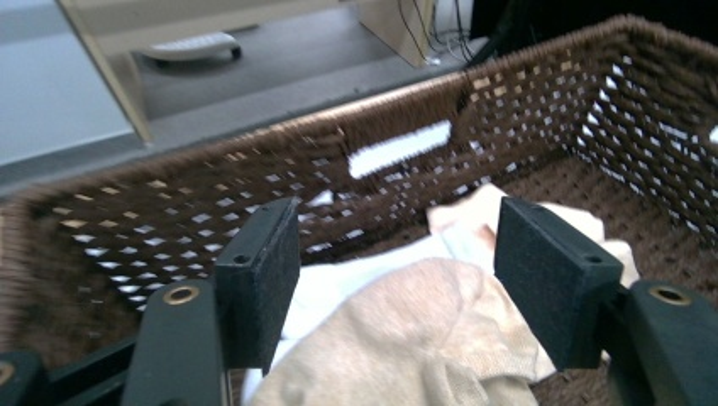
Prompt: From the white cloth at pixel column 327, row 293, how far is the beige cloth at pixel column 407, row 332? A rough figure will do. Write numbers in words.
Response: Seventy-two millimetres.

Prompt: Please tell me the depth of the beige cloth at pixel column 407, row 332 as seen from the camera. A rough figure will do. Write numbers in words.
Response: One hundred seventy-six millimetres.

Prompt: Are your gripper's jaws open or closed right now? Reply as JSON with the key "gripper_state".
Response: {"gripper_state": "open"}

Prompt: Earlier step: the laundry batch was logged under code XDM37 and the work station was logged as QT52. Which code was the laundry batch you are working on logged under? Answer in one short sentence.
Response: The laundry batch was logged under code XDM37.

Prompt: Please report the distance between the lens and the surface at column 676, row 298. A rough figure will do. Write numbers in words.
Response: Sixty-three millimetres.

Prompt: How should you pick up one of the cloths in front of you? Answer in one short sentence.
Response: Pinch a raised fold gently and lift it straight up so it doesn't snag on the woven sides.

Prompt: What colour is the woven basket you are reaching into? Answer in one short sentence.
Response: The woven basket is dark brown.

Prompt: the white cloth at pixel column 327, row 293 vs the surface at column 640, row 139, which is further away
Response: The surface at column 640, row 139.

